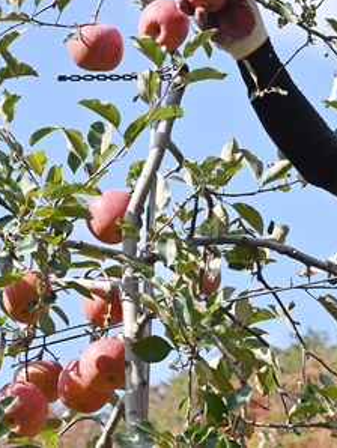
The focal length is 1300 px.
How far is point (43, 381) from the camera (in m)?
2.461
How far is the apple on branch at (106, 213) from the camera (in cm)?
243.4
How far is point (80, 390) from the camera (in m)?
2.393
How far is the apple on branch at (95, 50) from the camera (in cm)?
258.0
